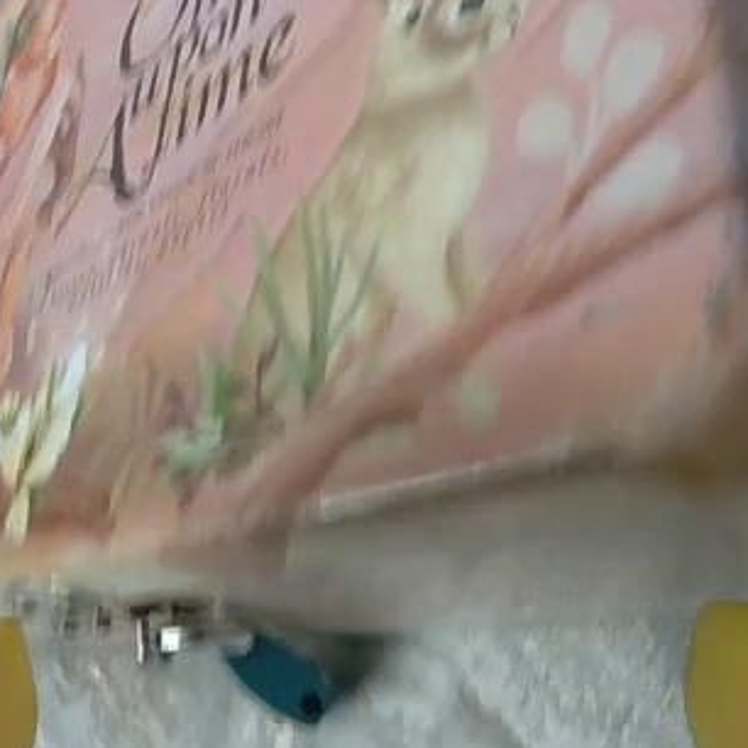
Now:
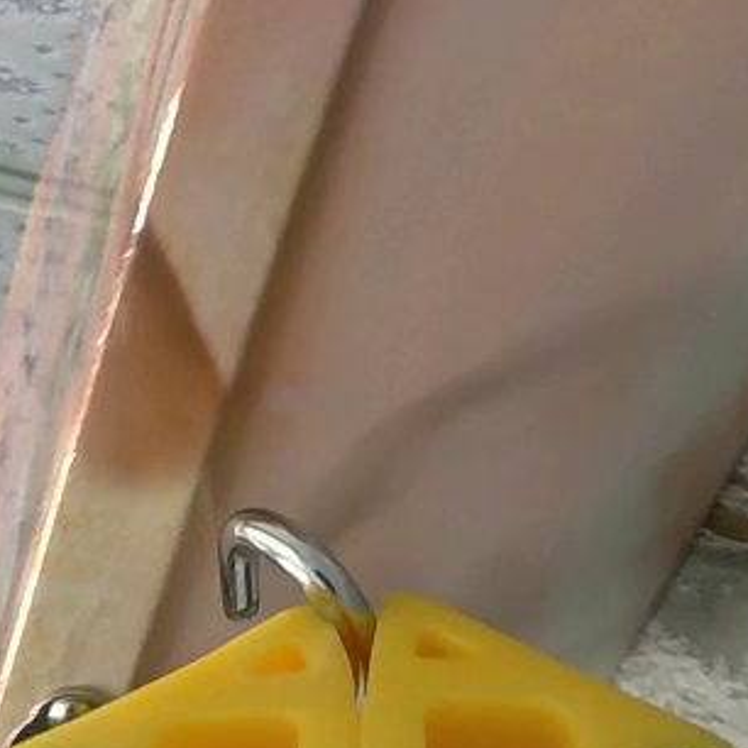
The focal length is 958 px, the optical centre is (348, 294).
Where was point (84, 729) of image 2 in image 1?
on the gripper
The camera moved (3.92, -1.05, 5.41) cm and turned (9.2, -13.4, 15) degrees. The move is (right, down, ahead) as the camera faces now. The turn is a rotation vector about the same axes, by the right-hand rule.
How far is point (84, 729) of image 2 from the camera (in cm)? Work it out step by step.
Match in image 1: it moves with the camera, so can't triangulate
Estimated depth ≈ 6.9 cm
